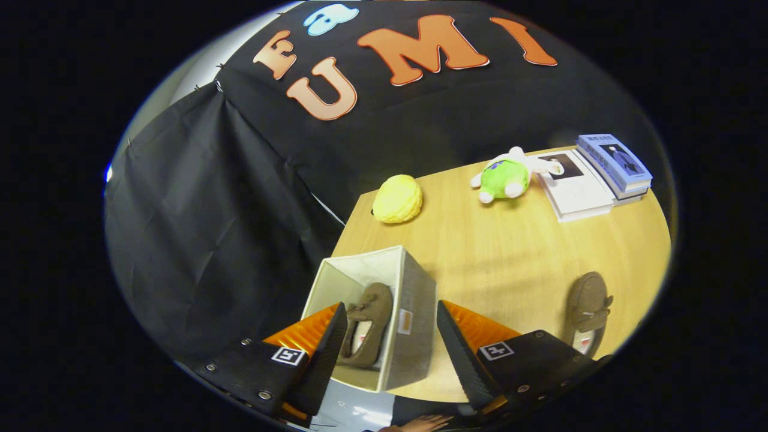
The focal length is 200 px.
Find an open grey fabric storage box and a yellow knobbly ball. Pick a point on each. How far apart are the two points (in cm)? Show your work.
Open grey fabric storage box: at (414, 300), depth ~ 27.4 cm
Yellow knobbly ball: at (398, 199), depth ~ 54.6 cm
Difference in the image plane ~ 21.2 cm
Depth difference = 54.6 - 27.4 = 27.2 cm
Distance = sqrt(difference in the image plane**2 + depth difference**2) = sqrt(21.2**2 + 27.2**2) = 34.5 cm
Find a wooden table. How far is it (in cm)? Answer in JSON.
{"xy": [510, 264], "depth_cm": 34.2}
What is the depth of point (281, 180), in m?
0.884
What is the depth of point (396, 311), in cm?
22.3
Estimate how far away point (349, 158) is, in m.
0.853
